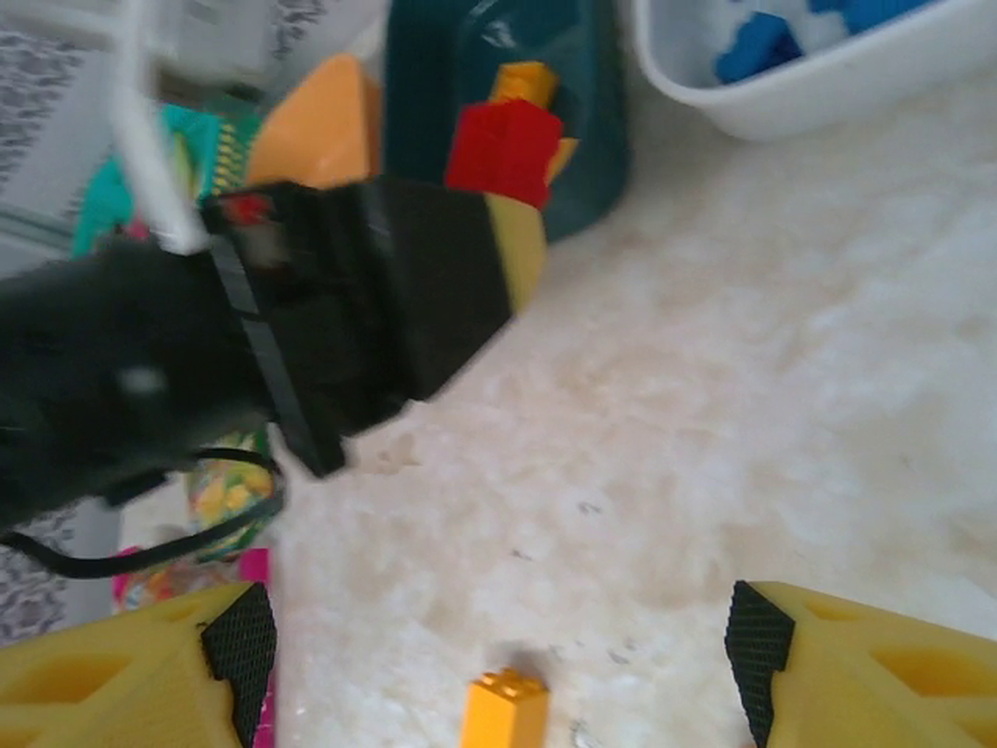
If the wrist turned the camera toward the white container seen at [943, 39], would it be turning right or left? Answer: Right
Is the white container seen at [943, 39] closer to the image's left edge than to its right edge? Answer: No
